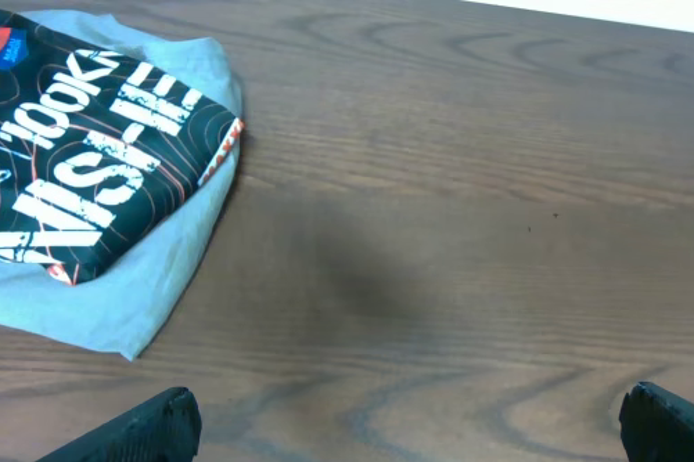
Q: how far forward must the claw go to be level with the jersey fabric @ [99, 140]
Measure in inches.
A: About 10.4 inches, forward only.
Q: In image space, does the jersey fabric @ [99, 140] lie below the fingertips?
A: No.
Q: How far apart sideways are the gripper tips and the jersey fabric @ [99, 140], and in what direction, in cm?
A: Should be 23.3 centimetres to the left.
